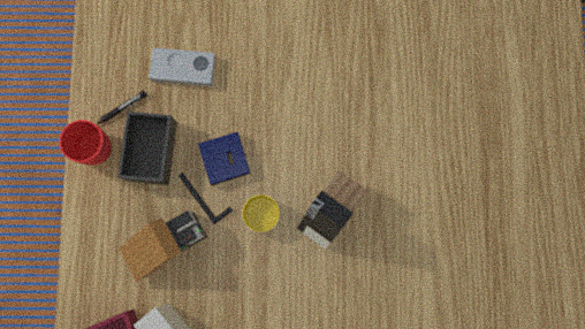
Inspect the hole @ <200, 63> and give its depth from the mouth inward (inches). 0.6 in
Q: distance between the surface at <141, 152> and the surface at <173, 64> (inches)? 5.4 in
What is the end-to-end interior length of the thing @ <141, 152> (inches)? 3.4 in
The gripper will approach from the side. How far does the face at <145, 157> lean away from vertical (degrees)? 90 deg
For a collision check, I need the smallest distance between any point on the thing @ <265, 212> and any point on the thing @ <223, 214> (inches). 0.7 in
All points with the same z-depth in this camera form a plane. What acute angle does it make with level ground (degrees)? 9 deg
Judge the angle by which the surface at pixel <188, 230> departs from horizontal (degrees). 0 deg
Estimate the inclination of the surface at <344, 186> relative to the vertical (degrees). 90 deg
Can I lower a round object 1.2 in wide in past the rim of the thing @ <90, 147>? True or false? true
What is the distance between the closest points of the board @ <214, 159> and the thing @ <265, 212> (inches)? 1.4 in
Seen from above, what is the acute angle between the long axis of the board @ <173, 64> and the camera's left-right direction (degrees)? 5 deg
